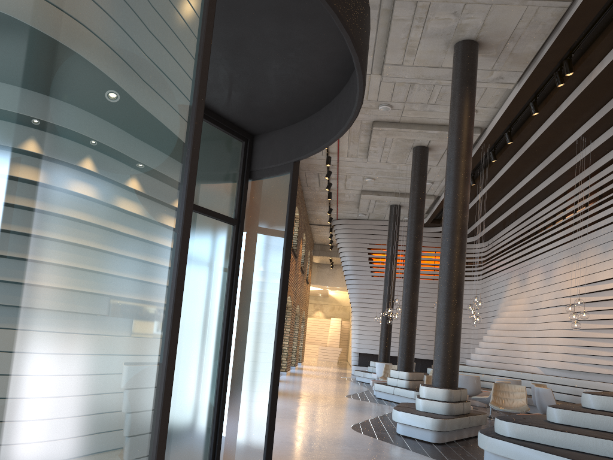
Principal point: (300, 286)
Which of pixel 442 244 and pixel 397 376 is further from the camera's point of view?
pixel 397 376

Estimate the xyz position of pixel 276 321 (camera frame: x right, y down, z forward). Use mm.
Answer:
(-165, 238, 3605)

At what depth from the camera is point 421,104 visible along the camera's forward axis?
10.7 meters

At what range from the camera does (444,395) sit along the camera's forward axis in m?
7.40

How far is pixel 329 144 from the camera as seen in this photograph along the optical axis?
3312mm

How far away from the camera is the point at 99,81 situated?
4.28ft

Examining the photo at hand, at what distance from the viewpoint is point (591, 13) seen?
7153mm

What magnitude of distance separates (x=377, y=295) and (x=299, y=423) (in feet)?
44.3

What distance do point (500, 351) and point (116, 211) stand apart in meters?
14.5

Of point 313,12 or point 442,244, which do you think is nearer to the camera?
point 313,12

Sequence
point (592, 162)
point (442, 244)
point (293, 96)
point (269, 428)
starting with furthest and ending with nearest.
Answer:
point (592, 162) → point (442, 244) → point (269, 428) → point (293, 96)

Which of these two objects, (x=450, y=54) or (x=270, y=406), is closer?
(x=270, y=406)

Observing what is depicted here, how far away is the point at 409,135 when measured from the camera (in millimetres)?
11949

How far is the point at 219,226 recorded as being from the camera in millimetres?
3791

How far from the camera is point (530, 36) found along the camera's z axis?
789 centimetres

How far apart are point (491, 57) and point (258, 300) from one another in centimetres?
693

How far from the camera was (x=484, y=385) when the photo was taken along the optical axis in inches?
554

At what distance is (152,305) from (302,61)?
2.03 m

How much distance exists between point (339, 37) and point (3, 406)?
2262 millimetres

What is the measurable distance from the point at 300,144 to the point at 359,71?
4.16ft

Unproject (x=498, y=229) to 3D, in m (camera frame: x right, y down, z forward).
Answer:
(6.55, -1.91, 17.40)

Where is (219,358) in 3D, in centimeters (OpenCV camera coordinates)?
(-59, 52, 382)

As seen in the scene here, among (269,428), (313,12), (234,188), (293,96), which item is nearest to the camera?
(313,12)
